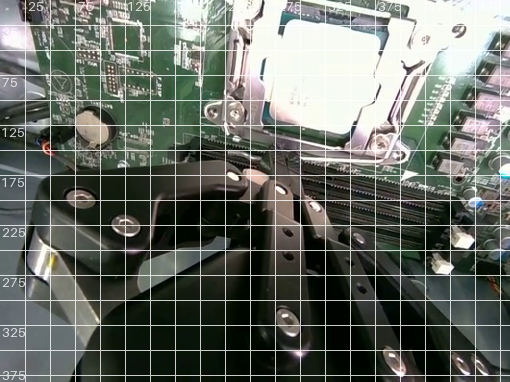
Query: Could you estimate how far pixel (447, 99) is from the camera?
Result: approx. 14 centimetres
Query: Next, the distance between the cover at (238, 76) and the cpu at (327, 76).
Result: approx. 4 centimetres
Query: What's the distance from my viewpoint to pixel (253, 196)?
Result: approx. 12 centimetres
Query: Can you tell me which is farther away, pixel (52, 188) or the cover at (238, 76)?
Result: the cover at (238, 76)
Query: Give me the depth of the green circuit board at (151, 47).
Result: approx. 15 centimetres
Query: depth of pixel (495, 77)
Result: approx. 12 centimetres
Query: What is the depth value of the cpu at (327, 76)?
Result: approx. 13 centimetres
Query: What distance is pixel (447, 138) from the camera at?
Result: approx. 14 centimetres
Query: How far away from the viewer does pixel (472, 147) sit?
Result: approx. 14 centimetres
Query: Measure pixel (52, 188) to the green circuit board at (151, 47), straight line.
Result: approx. 10 centimetres
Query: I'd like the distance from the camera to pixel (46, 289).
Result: approx. 7 centimetres
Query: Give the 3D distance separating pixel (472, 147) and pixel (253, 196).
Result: approx. 10 centimetres
